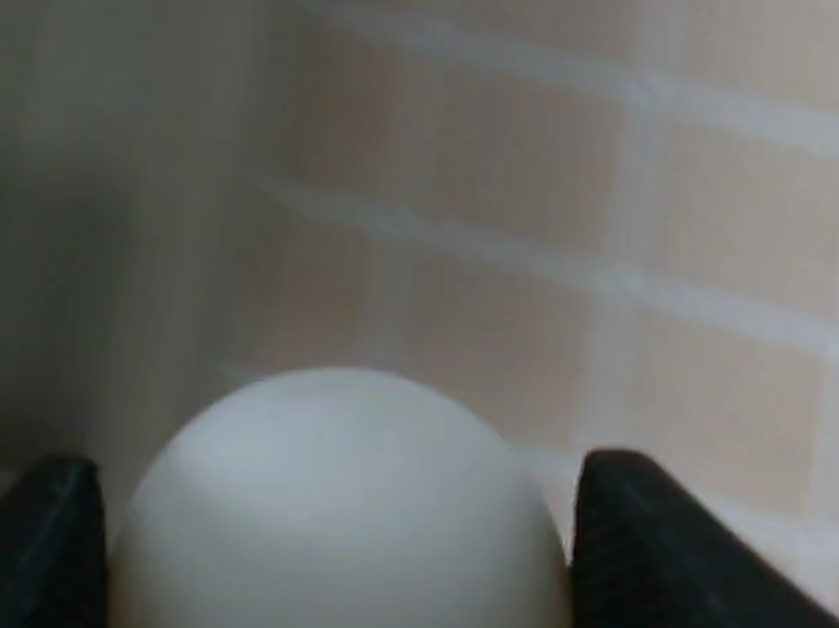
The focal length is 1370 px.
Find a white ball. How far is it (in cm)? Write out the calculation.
Location: (339, 556)
Edge pixels: (115, 544), (561, 544)
Span in the image = 561 - 115 = 446 px
True span ≈ 3.6 cm
Depth = focal length × true span / span in the image = 1370 × 3.6 / 446 = 11.1 cm
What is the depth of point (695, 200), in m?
0.296
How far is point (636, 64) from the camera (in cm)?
29.7
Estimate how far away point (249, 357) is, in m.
0.298
